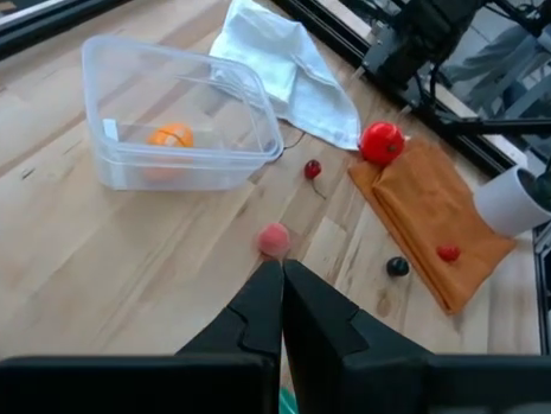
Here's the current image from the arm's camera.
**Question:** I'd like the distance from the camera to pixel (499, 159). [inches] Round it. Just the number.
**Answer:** 30

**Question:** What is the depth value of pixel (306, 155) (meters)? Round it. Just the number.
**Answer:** 0.51

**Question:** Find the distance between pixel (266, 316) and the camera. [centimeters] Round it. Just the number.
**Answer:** 7

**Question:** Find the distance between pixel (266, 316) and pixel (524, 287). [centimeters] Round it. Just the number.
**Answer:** 66

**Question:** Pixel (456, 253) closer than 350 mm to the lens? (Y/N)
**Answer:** N

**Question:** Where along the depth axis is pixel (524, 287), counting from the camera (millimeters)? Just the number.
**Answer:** 603

